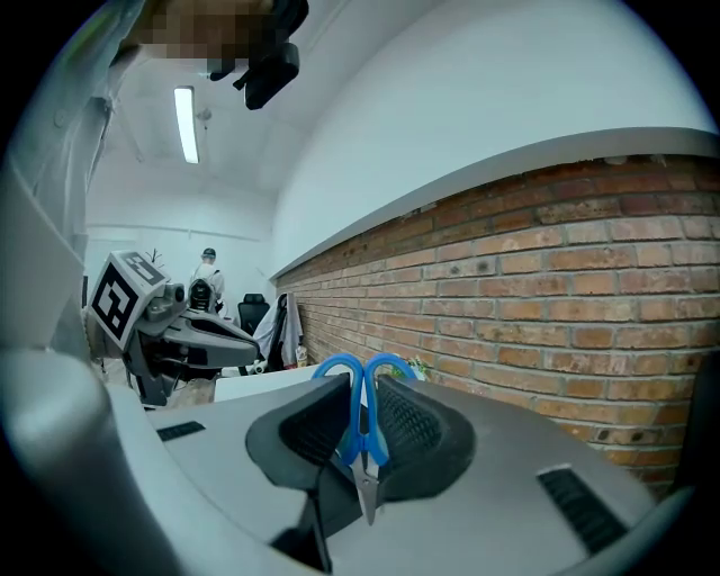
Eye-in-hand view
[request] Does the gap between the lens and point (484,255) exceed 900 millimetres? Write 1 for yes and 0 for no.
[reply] 0
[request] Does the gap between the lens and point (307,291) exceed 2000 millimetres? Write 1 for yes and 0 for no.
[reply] 0
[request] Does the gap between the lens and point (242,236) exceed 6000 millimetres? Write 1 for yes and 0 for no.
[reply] 0
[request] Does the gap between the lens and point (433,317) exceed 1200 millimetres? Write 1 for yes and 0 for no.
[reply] 0
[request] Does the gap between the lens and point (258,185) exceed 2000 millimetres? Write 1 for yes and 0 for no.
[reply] 1
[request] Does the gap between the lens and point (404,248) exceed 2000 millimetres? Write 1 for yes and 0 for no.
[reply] 0
